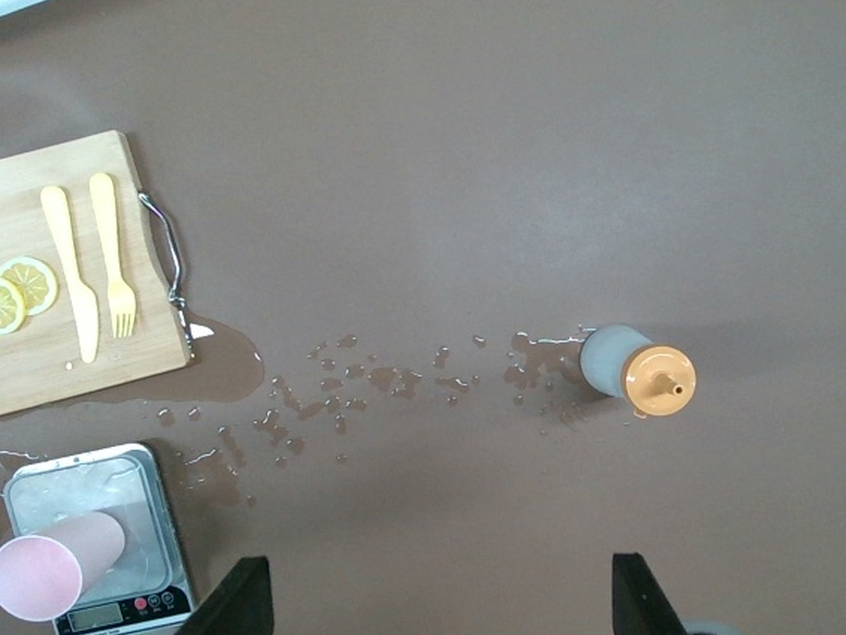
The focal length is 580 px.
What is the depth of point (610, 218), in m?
0.579
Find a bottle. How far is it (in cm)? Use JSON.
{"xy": [638, 371], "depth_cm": 43.2}
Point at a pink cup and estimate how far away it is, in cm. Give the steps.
Position in the image: (51, 565)
Edges: (46, 528), (75, 603)
Apparent span = √((75 - 46)² + (603 - 528)²) = 80 px
Real span ≈ 6.9 cm
Distance = focal length × real span / apparent span = 580 × 6.9 / 80 = 50.0 cm
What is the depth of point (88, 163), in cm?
55.9
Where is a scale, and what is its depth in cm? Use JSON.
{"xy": [144, 595], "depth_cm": 58.7}
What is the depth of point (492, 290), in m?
0.587
